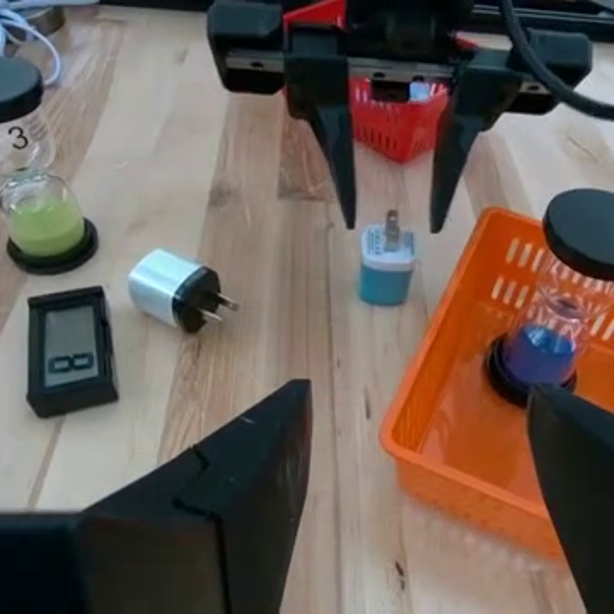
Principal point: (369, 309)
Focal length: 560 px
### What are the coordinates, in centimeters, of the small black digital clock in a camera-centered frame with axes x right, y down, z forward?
(-13.9, 1.7, 25.9)

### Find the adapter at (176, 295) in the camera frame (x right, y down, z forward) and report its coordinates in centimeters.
(-9.2, -0.7, 26.6)

